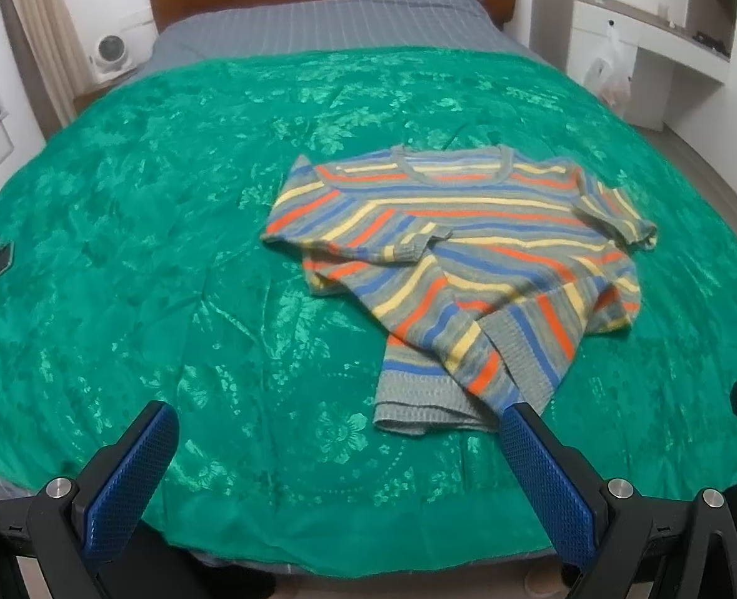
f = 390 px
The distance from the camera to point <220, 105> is 73.8 centimetres.
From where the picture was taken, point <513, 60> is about 94.1 centimetres away.
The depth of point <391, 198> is 46.4 centimetres.
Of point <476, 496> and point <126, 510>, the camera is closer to point <126, 510>.
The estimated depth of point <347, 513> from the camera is 25.8 centimetres.
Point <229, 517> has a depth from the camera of 25.4 centimetres.
